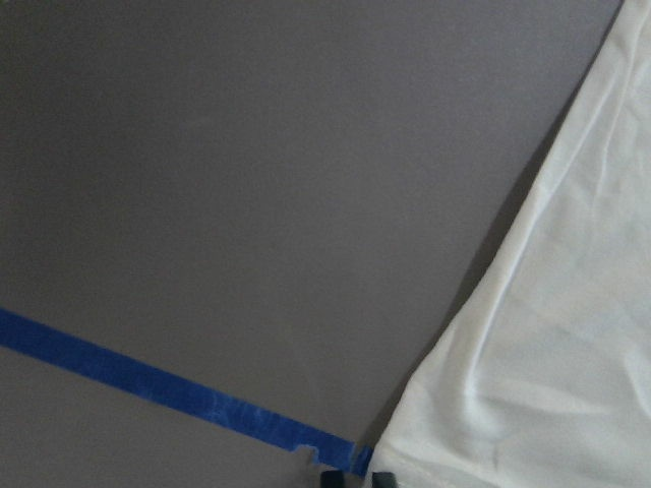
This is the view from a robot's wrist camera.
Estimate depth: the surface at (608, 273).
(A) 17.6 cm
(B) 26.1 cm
A
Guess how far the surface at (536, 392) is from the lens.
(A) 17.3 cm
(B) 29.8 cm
A
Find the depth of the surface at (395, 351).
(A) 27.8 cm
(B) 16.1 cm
B
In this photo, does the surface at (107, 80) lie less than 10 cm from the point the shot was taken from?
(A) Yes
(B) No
B
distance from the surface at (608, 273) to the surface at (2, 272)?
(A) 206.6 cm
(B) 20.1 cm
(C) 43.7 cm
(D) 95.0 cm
B
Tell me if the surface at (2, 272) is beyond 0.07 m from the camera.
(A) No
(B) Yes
B
